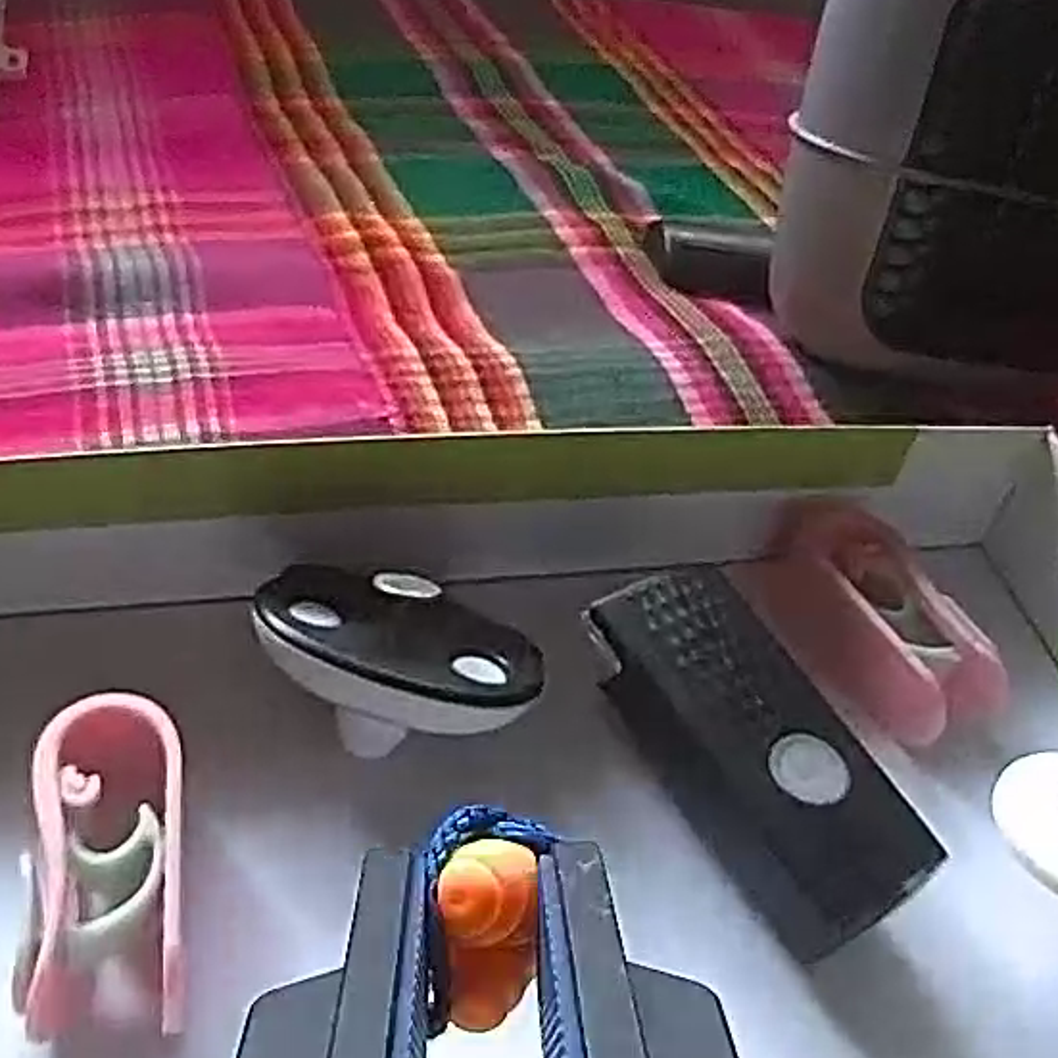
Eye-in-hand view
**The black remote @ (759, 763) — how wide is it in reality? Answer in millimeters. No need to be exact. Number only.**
28

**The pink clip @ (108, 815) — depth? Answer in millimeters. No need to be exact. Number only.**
155

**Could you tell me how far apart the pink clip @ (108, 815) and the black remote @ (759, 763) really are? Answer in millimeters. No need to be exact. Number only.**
95

